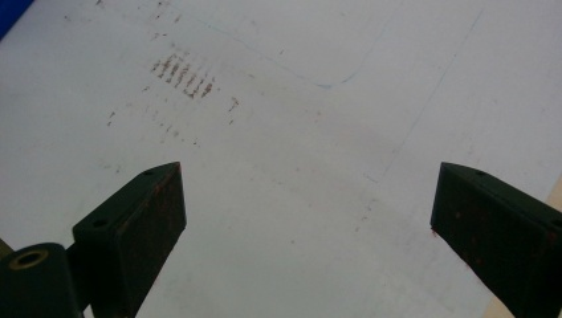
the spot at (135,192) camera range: 76 millimetres
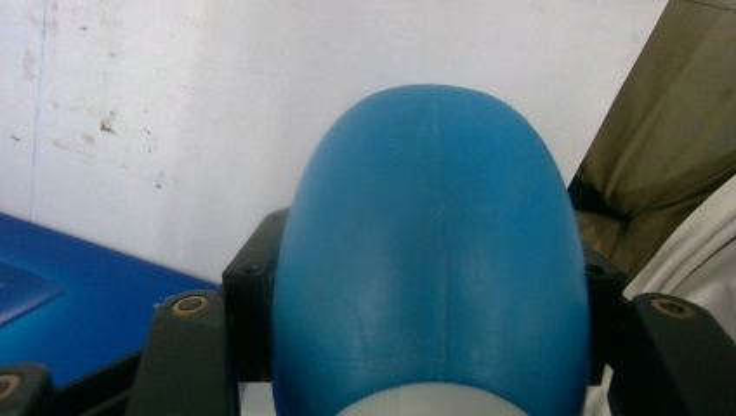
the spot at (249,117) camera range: 215 millimetres
